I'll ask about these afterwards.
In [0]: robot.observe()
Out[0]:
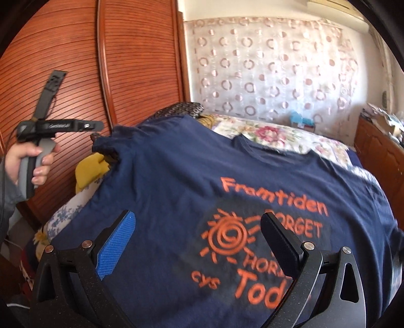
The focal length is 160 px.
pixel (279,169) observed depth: 27.7 centimeters
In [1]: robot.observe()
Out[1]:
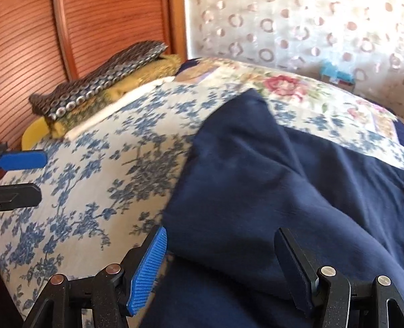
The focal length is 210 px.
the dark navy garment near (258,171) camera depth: 14.9 centimeters
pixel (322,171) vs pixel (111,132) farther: Pixel (111,132)
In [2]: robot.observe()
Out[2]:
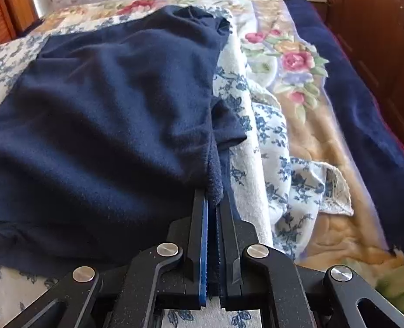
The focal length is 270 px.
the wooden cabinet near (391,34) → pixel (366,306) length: 139.5 centimeters
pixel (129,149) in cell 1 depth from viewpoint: 26.0 centimeters
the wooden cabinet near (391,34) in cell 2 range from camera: 94.4 centimeters
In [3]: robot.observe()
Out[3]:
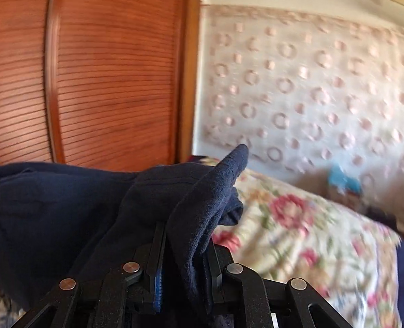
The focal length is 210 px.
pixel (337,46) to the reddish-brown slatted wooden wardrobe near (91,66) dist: 168.8 centimeters
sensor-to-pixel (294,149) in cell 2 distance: 50.7 centimeters
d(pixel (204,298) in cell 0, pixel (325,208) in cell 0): 21.5 centimeters
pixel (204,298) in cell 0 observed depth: 11.3 centimeters
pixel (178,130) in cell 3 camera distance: 125.6 centimeters
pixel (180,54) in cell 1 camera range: 199.9 centimeters
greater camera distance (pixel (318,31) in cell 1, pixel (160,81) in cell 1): Pixel (318,31) in cell 1
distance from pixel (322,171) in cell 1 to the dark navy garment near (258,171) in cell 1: 9.2 centimeters
